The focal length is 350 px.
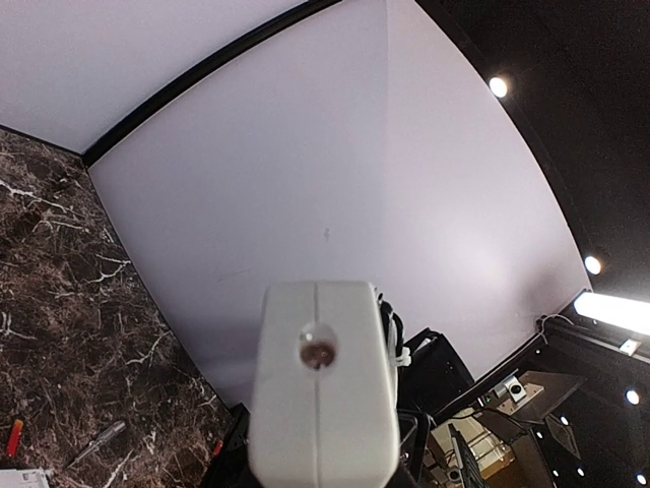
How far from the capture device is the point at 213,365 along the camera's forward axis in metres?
0.761

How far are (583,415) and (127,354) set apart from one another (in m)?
5.147

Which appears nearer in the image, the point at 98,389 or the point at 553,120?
the point at 98,389

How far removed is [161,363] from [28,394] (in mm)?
311

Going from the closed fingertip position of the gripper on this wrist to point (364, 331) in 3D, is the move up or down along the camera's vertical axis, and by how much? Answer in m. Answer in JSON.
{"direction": "up", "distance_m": 0.039}

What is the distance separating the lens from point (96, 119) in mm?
667

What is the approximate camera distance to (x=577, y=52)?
1454 millimetres

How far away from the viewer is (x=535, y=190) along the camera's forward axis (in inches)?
29.02

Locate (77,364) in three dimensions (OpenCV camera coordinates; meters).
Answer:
(-0.326, 0.163, 0.380)

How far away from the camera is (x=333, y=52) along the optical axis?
2.487 feet

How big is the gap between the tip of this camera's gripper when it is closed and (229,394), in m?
0.761

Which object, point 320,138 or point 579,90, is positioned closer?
point 320,138

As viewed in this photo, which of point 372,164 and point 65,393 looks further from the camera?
point 372,164

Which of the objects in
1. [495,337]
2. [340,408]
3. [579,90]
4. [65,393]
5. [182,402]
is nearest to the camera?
[340,408]

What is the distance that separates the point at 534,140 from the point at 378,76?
202.6 cm

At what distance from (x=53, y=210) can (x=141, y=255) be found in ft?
0.940

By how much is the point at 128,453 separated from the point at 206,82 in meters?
0.790

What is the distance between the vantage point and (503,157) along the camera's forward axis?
741mm

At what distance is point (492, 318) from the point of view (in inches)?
29.33

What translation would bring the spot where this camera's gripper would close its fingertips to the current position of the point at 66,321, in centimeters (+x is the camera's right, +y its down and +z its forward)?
(-36.3, 5.6, 31.3)

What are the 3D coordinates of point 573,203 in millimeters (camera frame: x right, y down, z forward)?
(1921, -309, 2106)

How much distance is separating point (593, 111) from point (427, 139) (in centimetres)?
178.0

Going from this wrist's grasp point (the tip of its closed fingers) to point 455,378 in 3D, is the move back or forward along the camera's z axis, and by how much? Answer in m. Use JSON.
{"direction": "forward", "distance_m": 0.167}

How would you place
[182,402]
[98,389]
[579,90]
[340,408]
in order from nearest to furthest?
[340,408] → [98,389] → [182,402] → [579,90]

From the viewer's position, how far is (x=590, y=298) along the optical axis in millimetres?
577

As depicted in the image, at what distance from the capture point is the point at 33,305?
1.164 feet

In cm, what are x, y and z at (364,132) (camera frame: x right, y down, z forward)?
(10.8, -25.4, 75.6)
